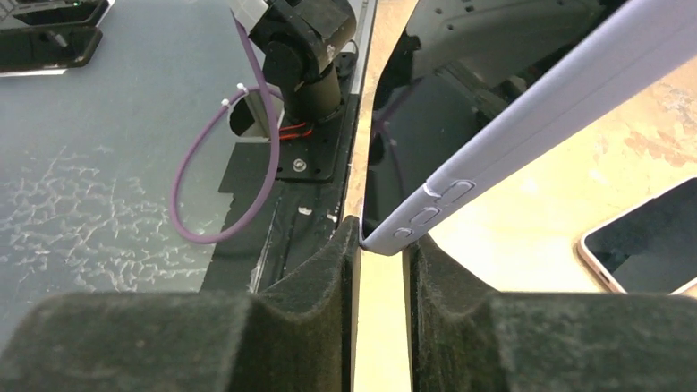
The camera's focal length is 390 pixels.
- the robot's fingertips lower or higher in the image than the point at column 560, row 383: Higher
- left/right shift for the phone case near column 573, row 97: Right 2.8 cm
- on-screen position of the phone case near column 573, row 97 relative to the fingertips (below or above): Above
